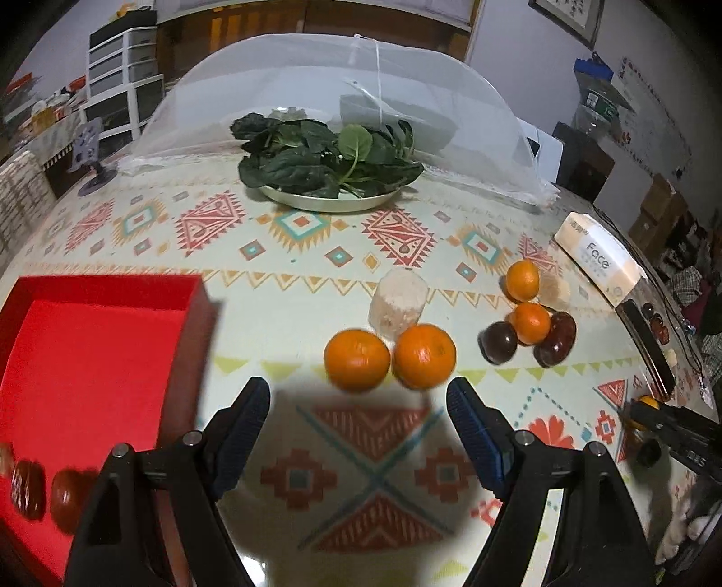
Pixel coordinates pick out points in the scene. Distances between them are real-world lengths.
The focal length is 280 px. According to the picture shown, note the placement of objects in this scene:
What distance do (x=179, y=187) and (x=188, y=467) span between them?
32.2cm

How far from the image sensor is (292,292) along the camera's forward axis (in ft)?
0.61

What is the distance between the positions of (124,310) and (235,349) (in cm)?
9.7

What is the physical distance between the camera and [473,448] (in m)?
0.08

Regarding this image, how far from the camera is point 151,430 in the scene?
0.11 metres

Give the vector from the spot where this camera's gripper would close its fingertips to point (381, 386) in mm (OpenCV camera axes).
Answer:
(13, 11, 24)

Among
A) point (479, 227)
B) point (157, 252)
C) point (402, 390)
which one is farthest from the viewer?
point (479, 227)

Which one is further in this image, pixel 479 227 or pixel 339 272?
pixel 479 227

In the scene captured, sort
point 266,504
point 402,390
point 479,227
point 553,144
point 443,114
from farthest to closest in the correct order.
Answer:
1. point 553,144
2. point 443,114
3. point 479,227
4. point 402,390
5. point 266,504

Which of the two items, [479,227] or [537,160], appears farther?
[537,160]

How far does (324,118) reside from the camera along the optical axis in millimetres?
376

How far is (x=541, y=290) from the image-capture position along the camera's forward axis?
0.738 ft

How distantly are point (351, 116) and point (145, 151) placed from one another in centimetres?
32.1

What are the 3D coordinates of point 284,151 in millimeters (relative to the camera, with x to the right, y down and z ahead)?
(-64, -133, 206)

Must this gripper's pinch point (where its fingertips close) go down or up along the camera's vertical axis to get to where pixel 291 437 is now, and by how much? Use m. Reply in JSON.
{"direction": "down", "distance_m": 0.032}

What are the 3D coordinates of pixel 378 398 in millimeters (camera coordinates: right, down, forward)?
(11, 52, 149)

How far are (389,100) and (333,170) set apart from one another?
0.26 metres

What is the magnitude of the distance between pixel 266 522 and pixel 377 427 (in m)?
0.08

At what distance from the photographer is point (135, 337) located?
13.7 centimetres

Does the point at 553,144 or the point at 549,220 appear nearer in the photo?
the point at 549,220

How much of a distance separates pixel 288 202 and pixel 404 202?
13.0 cm

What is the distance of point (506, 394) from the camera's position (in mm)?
161

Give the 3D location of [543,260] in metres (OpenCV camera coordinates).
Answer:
(0.224, -0.056, 0.280)

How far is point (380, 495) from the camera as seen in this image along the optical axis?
4.52 inches

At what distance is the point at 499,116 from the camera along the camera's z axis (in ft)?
1.03

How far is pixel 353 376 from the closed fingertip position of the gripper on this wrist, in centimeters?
0.4

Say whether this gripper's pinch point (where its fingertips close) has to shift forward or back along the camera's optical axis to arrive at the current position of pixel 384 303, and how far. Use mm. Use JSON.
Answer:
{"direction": "forward", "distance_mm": 27}
